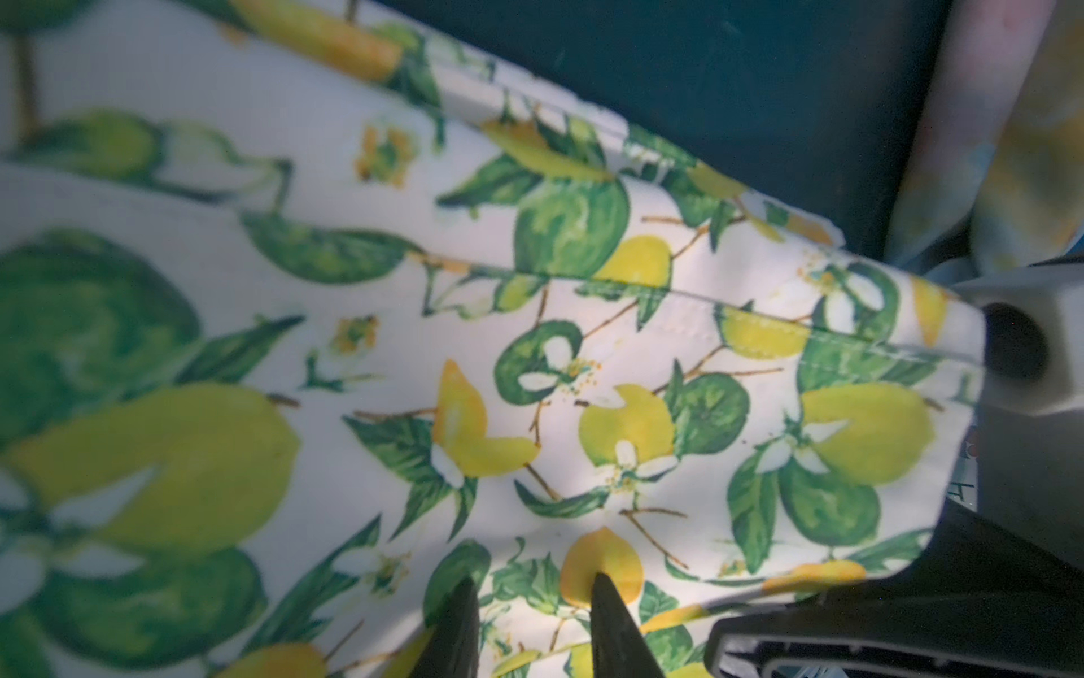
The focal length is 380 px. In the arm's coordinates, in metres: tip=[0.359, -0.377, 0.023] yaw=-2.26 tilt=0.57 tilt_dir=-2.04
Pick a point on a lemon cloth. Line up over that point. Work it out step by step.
Lemon cloth: at (408, 335)
Spot straight below the gripper: (537, 567)
Offset right in the image ≈ -0.023 m
Offset up in the image ≈ 0.060 m
Image right, in the arm's axes = (cos(yaw), sin(yaw)) = (cos(-2.26), sin(-2.26)) = (-0.636, -0.772)
Image up, in the arm's axes = (-sin(yaw), cos(yaw)) = (0.772, -0.636)
Move = offset right · image right + offset up · image up = -0.023 · (-0.636, -0.772) + 0.060 · (0.772, -0.636) = (0.061, -0.020) m
Goal = tip + move = (0.359, -0.377) + (0.061, -0.020) = (0.420, -0.397) m
Distance to move = √(0.061² + (-0.020)²) = 0.064 m
Lined up before moving (within 0.02 m)? 0.064 ≥ 0.02, so no
